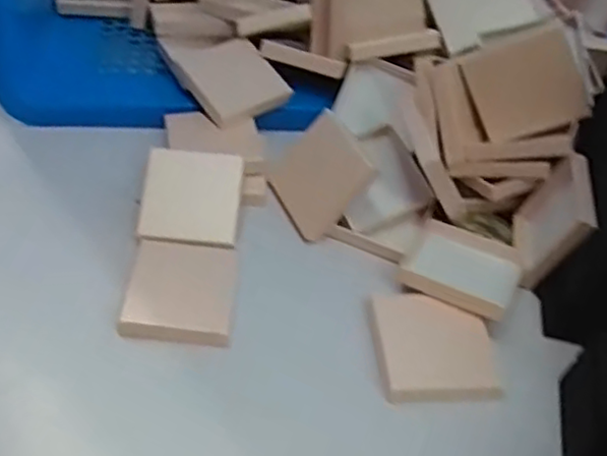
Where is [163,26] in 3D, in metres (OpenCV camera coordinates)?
(-0.129, -0.185, 0.615)

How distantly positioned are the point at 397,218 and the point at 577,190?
0.13m

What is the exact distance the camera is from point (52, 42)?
0.59 metres

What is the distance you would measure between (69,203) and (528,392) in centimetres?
39.0

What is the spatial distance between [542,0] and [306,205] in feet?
0.86

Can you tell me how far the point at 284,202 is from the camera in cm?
53.6

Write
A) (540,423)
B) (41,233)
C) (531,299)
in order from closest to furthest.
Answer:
(540,423), (531,299), (41,233)

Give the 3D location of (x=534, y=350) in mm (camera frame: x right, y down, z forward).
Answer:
(154, 82, 464)

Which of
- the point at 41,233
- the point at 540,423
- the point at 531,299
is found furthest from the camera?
the point at 41,233

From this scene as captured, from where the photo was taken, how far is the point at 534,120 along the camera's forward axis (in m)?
0.53

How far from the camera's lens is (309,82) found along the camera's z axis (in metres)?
0.60

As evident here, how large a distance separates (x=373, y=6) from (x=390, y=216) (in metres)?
0.23

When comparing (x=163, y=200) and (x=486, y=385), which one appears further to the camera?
(x=163, y=200)

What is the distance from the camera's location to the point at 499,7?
584 millimetres

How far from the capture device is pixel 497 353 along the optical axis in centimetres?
45.7

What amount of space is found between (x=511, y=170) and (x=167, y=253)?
267mm

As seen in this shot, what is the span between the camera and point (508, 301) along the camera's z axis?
468mm

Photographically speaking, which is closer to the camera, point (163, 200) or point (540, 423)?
point (540, 423)

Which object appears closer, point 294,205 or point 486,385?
point 486,385

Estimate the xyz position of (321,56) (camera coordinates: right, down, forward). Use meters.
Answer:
(0.016, -0.153, 0.605)

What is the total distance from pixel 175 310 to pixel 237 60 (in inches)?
9.86

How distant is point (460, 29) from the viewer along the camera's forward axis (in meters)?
0.60

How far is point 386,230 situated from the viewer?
519 mm
